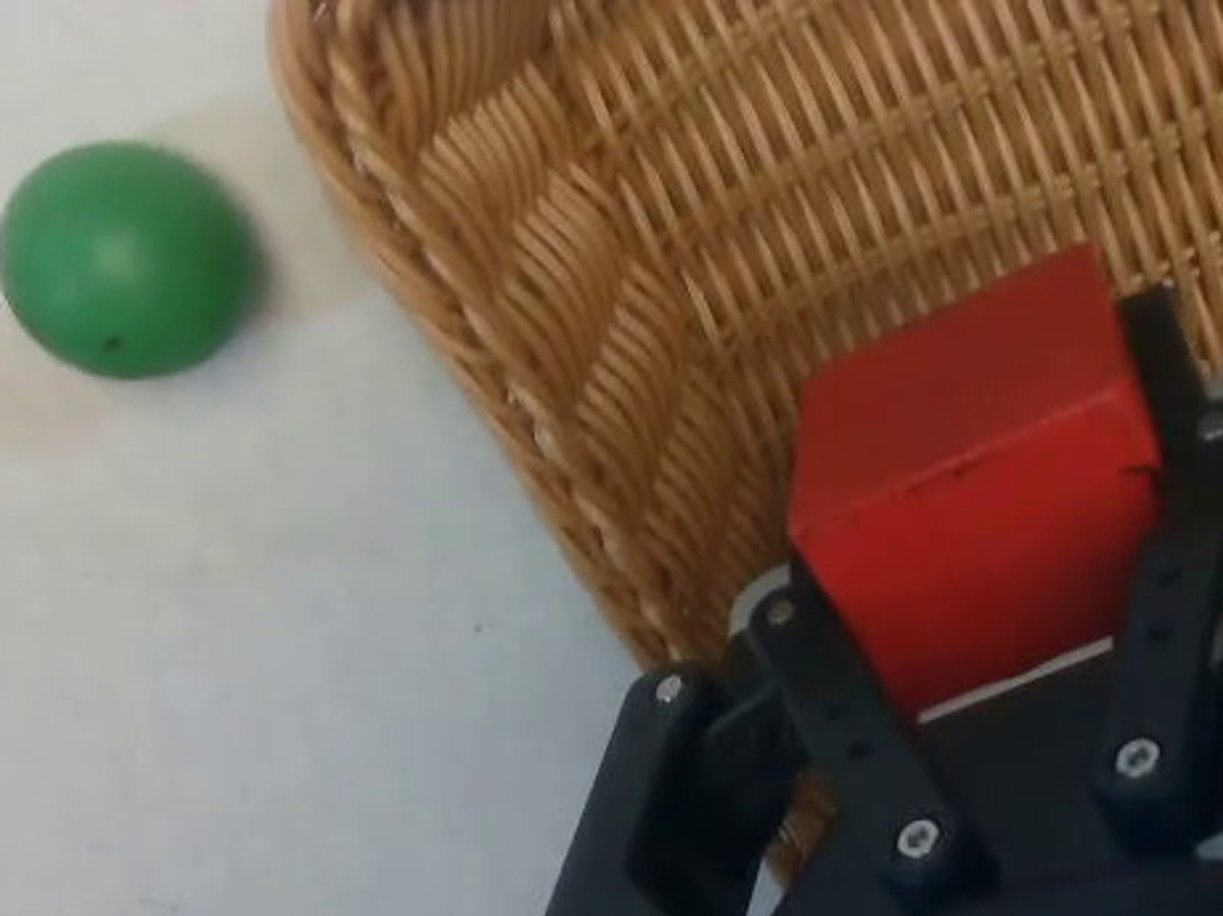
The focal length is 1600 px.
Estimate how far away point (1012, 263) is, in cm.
32.6
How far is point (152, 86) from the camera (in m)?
0.309
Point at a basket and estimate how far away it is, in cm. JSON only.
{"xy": [750, 239], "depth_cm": 32.0}
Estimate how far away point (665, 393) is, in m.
0.316
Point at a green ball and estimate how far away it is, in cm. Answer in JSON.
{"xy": [123, 260], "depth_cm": 28.6}
